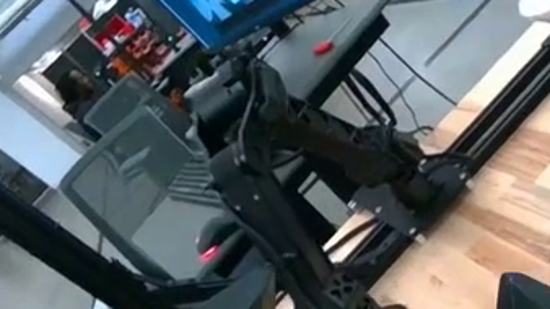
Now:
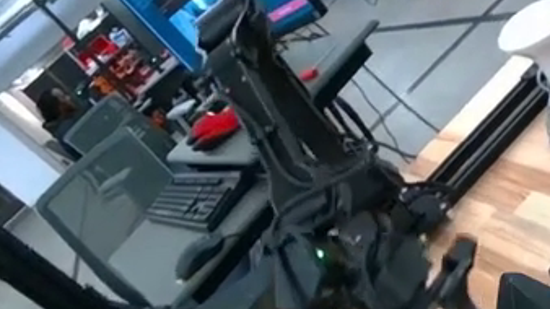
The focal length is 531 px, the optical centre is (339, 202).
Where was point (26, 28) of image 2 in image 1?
[43, 10]
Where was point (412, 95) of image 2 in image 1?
[429, 67]
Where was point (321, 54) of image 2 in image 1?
[336, 27]
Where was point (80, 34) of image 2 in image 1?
[96, 15]
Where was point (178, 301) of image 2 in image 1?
[201, 275]
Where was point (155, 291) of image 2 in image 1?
[177, 266]
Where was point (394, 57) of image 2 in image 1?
[411, 30]
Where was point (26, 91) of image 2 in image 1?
[46, 74]
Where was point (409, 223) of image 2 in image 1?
[428, 194]
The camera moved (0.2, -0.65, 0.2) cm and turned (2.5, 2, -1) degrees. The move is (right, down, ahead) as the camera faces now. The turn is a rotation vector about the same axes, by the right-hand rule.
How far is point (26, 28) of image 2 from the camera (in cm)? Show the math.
Match in image 1: (43, 10)
Lens distortion: small
Without the rotation = (43, 10) rotated by (-2.5, -2, 1) degrees = (26, 27)
Disparity in y = 27 − 28 = -1 px, too small to triangulate
Depth ≈ 454.9 cm
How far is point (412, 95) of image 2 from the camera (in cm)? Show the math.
Match in image 1: (429, 67)
Lens distortion: small
Without the rotation = (429, 67) rotated by (-2.5, -2, 1) degrees = (411, 93)
Disparity in y = 93 − 95 = -2 px, too small to triangulate
Depth ≈ 326.3 cm
